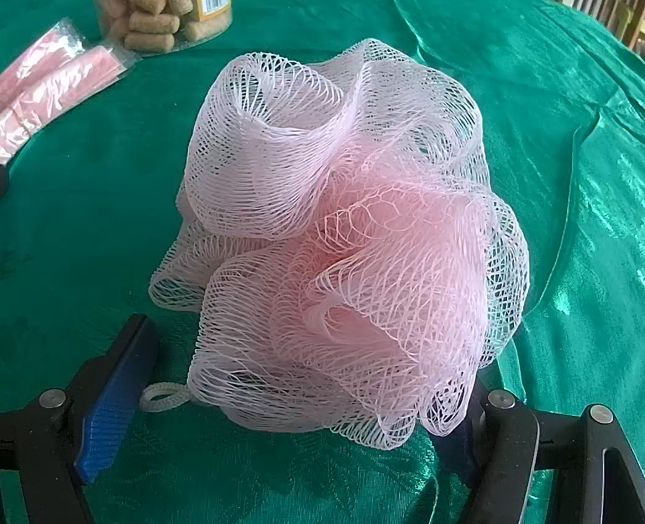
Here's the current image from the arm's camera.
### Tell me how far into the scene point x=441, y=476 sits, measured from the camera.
9.7 centimetres

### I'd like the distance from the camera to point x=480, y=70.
23.3 centimetres

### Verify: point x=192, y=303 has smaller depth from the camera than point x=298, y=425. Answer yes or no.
no

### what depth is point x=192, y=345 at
11.2 centimetres

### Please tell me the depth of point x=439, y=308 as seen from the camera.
6.9 centimetres

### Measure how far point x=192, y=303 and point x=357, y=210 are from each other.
6.2 centimetres

